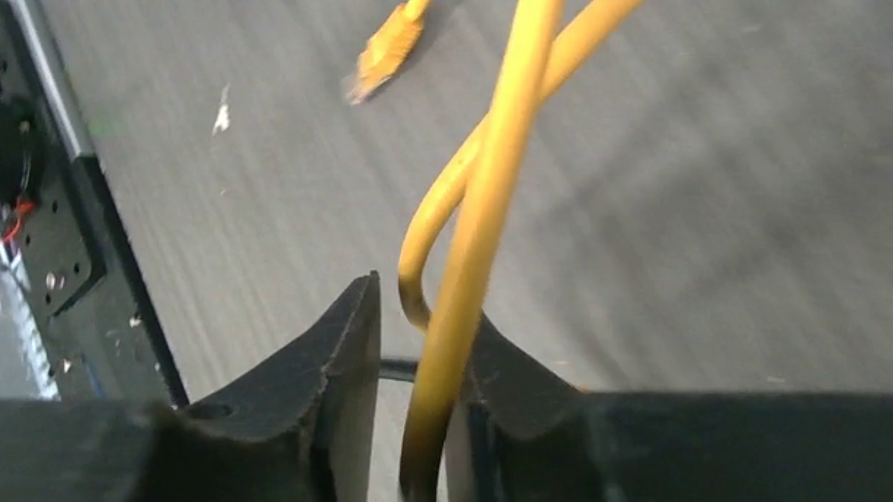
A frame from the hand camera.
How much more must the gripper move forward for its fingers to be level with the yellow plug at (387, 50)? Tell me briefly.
0.115m or so.
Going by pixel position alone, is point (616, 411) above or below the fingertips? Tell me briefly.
Point (616, 411) appears below the fingertips in the picture.
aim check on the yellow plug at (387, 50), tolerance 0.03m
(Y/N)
Y
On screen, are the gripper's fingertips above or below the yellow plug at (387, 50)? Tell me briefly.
In the image, the gripper's fingertips are below the yellow plug at (387, 50).
